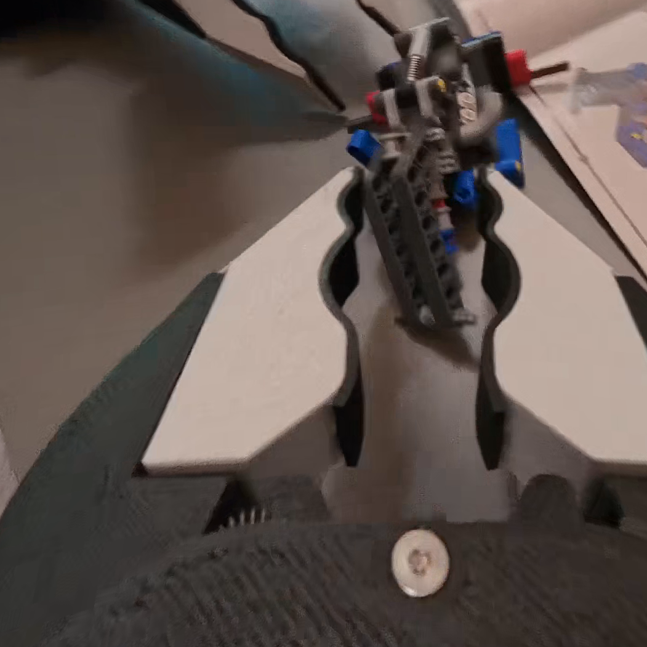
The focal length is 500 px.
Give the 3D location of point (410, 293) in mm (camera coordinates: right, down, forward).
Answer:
(31, -11, 169)

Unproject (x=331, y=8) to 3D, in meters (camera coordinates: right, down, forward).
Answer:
(0.004, -0.179, 0.257)

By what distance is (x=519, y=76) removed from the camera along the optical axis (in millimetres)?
177

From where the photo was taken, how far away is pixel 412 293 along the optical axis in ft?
0.556

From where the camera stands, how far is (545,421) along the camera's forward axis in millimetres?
67

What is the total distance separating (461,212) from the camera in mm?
191

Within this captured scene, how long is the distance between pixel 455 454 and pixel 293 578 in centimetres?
12.3

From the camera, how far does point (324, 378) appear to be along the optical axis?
0.078m

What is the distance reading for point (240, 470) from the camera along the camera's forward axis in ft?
0.233

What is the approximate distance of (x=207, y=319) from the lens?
9.0cm

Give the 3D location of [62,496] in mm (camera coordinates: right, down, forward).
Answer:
(-29, 19, 71)

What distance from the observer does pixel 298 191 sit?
0.224 m

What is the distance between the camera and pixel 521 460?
7.4 cm
